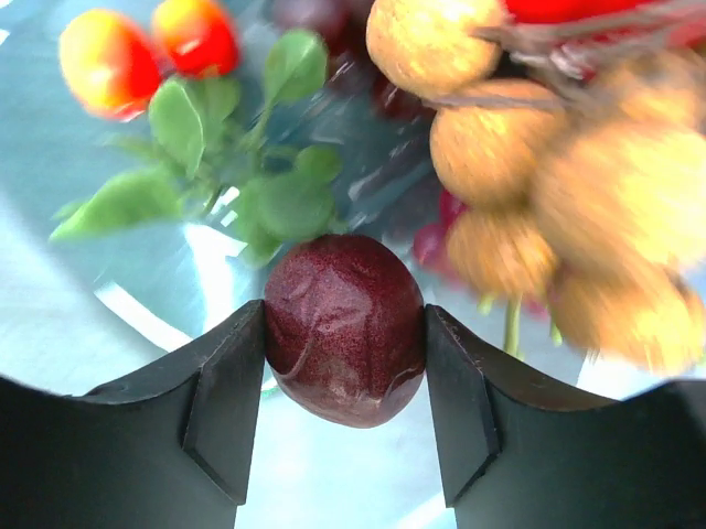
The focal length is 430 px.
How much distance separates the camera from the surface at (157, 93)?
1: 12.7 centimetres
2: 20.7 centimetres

1

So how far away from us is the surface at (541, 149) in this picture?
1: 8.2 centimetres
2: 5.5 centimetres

1

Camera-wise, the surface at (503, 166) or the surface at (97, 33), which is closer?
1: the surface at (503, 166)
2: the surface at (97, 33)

1

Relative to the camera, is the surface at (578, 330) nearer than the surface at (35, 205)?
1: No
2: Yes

2

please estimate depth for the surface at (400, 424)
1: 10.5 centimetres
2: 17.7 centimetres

1

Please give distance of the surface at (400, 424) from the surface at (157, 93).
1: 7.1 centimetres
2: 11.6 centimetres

2

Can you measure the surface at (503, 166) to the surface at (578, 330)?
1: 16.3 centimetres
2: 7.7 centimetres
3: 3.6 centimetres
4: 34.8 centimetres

3

